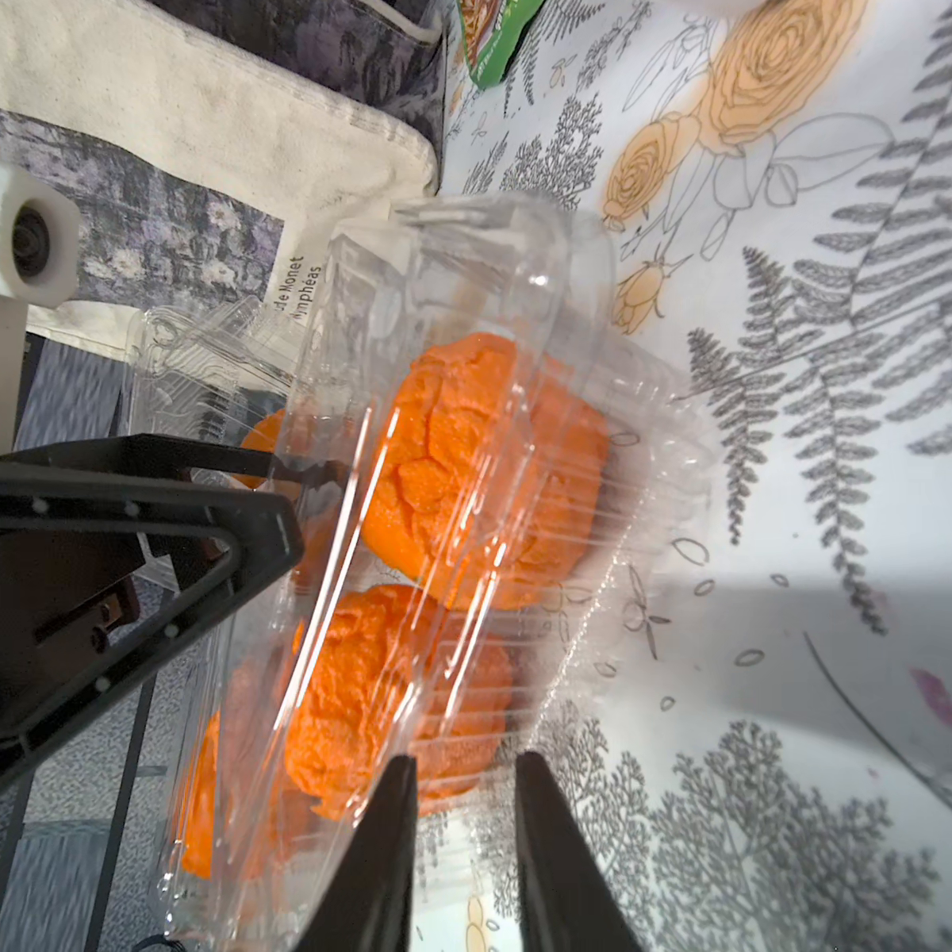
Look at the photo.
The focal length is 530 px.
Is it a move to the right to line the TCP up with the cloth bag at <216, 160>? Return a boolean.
false
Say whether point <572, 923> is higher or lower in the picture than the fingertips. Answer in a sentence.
In the picture, point <572, 923> appears lower than the fingertips.
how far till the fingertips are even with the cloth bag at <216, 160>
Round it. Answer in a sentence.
Ignoring sideways offset, the cloth bag at <216, 160> is ahead of the fingertips along the gripper's pointing direction by 33 centimeters.
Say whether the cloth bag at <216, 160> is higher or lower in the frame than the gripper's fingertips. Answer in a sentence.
The cloth bag at <216, 160> is higher in the frame.
